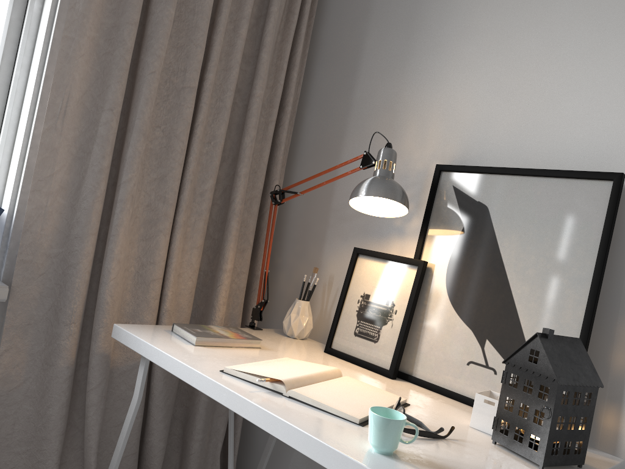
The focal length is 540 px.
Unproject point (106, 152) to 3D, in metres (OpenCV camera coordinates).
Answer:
(-0.59, -0.23, 1.54)

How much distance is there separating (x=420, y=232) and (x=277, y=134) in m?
0.72

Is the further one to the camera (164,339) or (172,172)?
(172,172)

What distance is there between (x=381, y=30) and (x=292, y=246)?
825 mm

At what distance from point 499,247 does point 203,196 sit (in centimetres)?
95

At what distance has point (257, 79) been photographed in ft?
6.10

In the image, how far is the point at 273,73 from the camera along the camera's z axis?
197 cm

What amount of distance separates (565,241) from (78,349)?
137 cm

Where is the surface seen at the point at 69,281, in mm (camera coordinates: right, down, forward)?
(-682, 136, 1518)

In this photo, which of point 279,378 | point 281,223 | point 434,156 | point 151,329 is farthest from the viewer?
point 281,223

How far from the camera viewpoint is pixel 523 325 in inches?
51.3

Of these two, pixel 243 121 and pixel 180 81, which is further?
pixel 243 121

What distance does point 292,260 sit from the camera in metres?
2.00

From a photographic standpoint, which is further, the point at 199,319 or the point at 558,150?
the point at 199,319

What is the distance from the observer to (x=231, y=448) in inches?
60.9

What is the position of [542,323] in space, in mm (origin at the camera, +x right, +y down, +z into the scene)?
(541, 215, 1275)

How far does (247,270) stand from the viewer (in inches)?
76.1

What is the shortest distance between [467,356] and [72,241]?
112cm

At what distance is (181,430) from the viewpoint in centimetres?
185

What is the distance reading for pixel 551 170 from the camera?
4.37 ft

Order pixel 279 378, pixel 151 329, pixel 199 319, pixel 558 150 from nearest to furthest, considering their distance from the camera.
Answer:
1. pixel 279 378
2. pixel 558 150
3. pixel 151 329
4. pixel 199 319

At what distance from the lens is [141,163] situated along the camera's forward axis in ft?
5.24

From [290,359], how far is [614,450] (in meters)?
0.77
